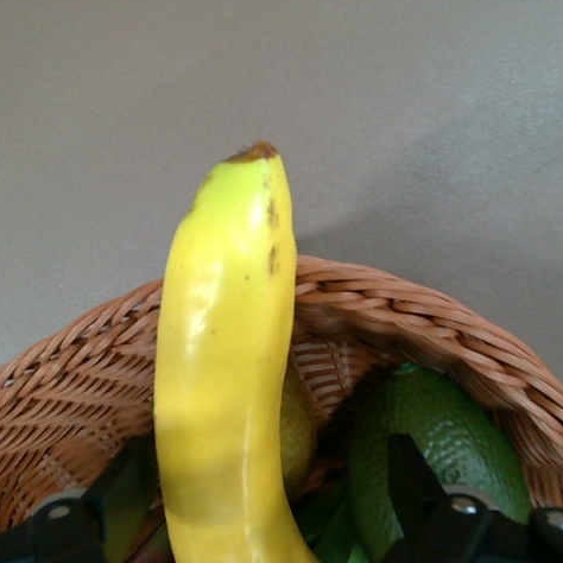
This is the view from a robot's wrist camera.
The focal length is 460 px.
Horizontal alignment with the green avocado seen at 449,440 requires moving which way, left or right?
Should be right.
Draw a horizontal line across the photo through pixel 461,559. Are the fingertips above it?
Yes.
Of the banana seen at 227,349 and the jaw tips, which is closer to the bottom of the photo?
The jaw tips are closer to the bottom edge than the banana seen at 227,349.
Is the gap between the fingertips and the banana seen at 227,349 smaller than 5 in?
yes
